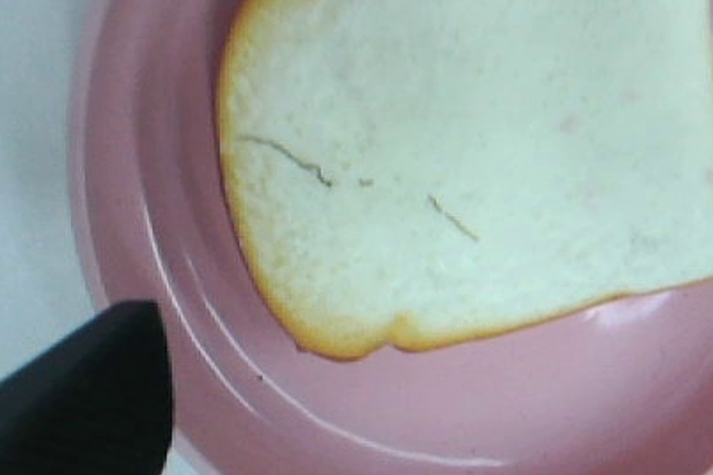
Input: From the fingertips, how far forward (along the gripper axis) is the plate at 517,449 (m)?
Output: 0.098
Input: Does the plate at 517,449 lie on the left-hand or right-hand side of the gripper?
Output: right
